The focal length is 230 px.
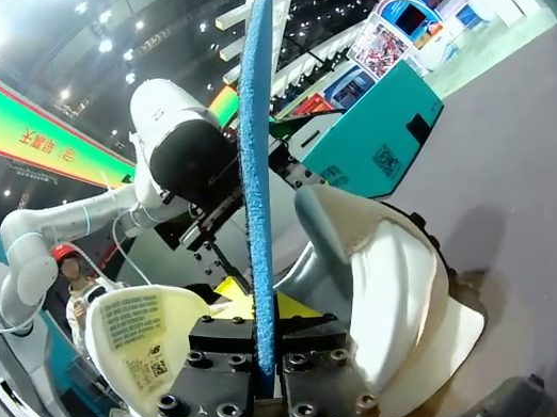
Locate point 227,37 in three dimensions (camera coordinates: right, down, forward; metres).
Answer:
(-1.455, -5.202, 5.315)

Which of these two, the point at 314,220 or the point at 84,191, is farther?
the point at 84,191

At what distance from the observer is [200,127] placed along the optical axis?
0.519ft

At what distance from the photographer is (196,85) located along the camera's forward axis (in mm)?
5999

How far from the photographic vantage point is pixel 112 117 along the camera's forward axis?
4.489 meters

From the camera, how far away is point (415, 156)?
1.117 feet

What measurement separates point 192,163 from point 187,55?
6.848 meters

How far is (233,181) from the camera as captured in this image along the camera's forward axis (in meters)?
0.206

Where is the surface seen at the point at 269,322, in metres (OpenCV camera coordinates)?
(-0.003, 0.041, 0.074)

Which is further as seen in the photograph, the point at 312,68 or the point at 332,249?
the point at 312,68

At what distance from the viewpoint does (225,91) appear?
6.611m

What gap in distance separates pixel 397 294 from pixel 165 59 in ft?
22.064

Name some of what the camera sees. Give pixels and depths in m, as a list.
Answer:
- shoe (392, 287): 0.077 m

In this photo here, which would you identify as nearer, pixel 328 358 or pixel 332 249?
pixel 328 358

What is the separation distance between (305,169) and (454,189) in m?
0.165

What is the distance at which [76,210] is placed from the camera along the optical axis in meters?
0.423

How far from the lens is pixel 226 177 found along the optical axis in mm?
202

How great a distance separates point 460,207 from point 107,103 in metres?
6.568
